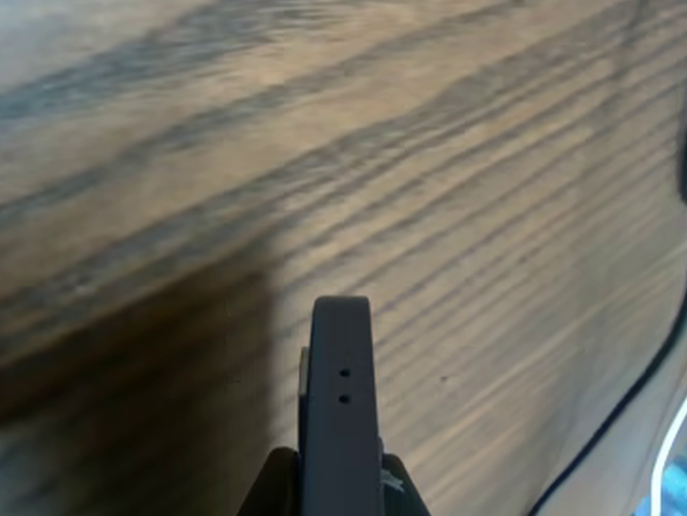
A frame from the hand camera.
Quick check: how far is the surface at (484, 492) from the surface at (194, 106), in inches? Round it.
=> 8 inches
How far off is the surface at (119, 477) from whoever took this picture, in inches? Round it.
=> 4 inches
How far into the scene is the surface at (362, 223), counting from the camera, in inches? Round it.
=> 4 inches
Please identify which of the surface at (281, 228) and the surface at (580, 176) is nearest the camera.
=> the surface at (281, 228)
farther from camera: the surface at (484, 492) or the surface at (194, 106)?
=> the surface at (484, 492)
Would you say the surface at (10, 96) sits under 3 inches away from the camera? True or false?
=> true
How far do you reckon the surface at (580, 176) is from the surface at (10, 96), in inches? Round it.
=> 6 inches
